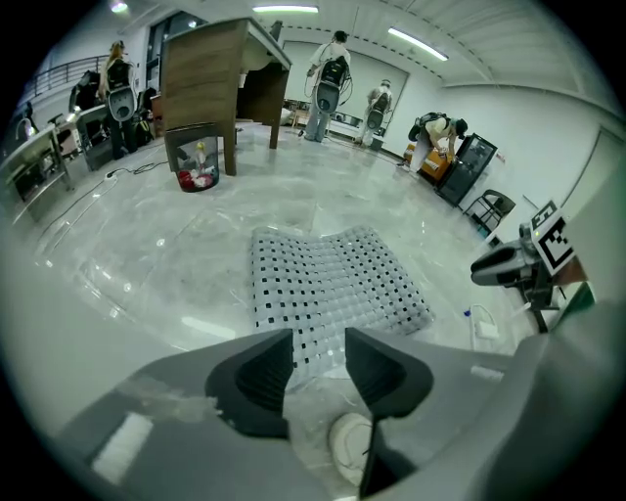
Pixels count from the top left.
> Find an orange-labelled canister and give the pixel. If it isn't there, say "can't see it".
can't see it
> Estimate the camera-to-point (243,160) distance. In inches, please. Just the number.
32.3
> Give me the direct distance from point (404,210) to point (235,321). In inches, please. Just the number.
39.5
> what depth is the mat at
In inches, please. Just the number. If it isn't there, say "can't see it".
14.2
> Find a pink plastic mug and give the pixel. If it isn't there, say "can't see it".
can't see it
